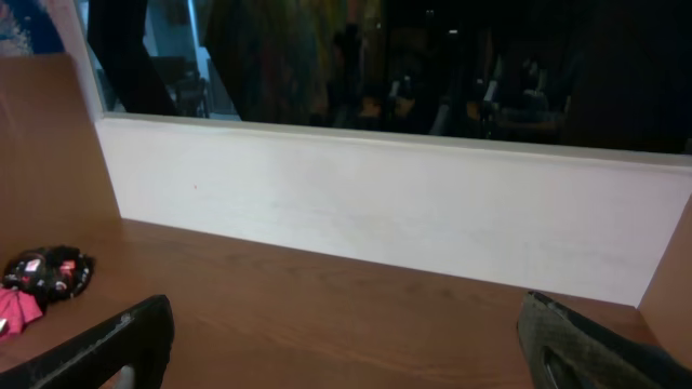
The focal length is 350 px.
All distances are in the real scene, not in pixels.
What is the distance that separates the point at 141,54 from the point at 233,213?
21.35 inches

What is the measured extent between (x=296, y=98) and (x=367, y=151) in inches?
9.61

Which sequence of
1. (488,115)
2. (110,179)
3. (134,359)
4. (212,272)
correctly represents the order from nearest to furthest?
1. (134,359)
2. (488,115)
3. (212,272)
4. (110,179)

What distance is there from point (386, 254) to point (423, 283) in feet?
0.436

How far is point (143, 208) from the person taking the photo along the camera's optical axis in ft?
4.050

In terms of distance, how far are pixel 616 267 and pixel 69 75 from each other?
1.577 m

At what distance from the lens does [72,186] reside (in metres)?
1.083

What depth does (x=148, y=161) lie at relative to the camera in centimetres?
114.0

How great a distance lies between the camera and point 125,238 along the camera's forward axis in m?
1.150

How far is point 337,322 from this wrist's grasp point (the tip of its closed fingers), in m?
0.773

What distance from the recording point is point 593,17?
27.56 inches

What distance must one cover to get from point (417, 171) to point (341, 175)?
207 mm

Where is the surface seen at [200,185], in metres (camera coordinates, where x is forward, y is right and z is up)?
(1.116, -0.453, 0.024)

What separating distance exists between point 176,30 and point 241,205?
0.529 metres

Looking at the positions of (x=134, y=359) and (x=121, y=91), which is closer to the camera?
(x=134, y=359)

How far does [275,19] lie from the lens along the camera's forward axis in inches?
34.90

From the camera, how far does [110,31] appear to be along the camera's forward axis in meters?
1.021

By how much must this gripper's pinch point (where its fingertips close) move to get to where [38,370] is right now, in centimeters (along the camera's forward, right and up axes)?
(-3.7, -5.1, 0.5)

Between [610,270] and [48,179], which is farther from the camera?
[48,179]

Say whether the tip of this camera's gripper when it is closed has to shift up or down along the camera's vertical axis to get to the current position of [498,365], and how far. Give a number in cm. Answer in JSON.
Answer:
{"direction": "down", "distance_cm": 31.9}

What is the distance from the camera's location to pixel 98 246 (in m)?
1.103

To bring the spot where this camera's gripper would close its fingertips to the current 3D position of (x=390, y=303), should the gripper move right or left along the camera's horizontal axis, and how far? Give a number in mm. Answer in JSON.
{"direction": "right", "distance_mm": 121}

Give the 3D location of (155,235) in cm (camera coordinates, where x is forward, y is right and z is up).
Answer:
(117.2, -63.0, -14.1)

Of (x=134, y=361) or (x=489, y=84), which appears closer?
(x=134, y=361)

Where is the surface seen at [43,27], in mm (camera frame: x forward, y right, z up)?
(946, -813, 450)

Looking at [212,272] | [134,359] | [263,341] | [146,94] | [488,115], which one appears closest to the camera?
[134,359]

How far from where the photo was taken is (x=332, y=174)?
96.5cm
